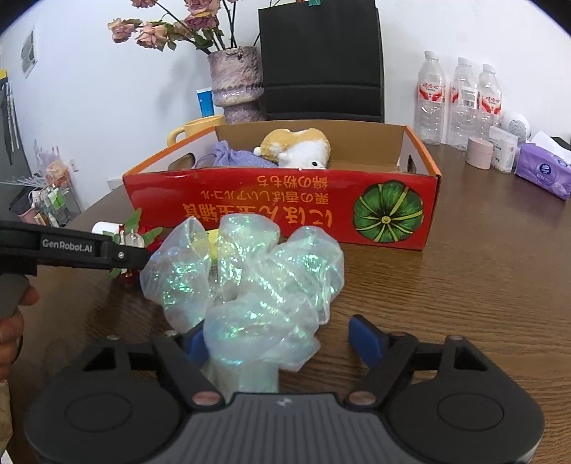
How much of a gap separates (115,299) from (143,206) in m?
0.125

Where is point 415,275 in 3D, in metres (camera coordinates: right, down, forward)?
(0.105, 0.015, 0.196)

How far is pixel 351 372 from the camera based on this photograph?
0.463 ft

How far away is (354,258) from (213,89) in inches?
22.56

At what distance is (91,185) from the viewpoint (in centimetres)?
120.5

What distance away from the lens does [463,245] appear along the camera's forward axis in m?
0.218

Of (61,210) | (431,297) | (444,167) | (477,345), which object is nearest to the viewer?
(477,345)

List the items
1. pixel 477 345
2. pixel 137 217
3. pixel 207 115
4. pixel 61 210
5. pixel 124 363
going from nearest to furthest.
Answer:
pixel 124 363
pixel 477 345
pixel 137 217
pixel 207 115
pixel 61 210

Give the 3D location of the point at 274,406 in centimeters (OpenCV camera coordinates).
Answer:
(-0.2, 3.4, 5.3)

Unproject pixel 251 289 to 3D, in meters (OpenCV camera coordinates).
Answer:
(-0.017, 0.016, 0.128)

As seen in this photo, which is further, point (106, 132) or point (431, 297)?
point (106, 132)

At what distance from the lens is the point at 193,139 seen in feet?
1.237

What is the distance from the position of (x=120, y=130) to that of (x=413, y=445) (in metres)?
1.255

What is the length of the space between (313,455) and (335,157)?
420 millimetres

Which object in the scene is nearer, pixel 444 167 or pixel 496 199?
pixel 496 199

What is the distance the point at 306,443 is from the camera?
0.138 ft

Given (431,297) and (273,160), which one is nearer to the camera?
(431,297)

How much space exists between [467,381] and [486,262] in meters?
0.201

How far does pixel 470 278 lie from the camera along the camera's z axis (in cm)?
18.5

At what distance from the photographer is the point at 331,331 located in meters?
0.166

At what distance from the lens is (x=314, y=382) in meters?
0.140

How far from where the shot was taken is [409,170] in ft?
0.957

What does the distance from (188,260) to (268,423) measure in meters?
0.112
